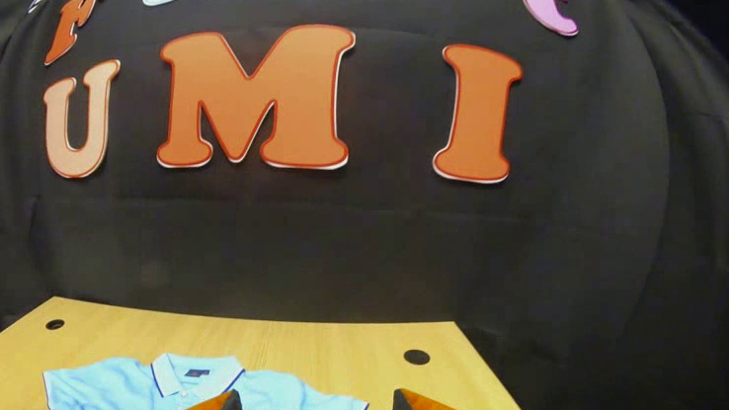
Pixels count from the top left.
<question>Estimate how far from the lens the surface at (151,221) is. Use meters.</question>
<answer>The surface at (151,221) sits about 0.526 m away.</answer>
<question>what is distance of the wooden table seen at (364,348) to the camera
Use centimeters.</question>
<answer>About 52.0 cm.</answer>
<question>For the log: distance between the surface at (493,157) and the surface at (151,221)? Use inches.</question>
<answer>Close to 27.1 in.</answer>
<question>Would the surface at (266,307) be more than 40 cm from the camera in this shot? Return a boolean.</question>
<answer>true</answer>
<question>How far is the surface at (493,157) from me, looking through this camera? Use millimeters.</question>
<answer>It's roughly 584 mm from the lens.</answer>
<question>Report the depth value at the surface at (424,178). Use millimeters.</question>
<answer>Estimated at 578 mm.</answer>
